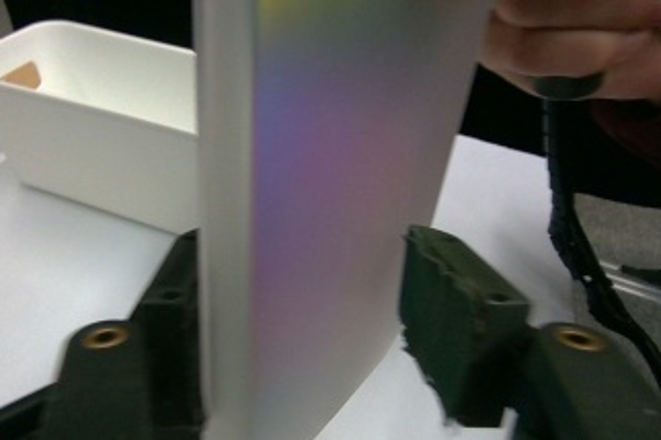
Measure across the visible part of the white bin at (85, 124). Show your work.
Actual size ≈ 12.8 cm
Edges: (65, 196), (103, 30)
Apparent size = √((103 − 65)² + (196 − 30)²) = 170 px
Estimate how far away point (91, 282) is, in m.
0.289
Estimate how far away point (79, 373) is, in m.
0.064
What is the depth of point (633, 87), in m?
0.164
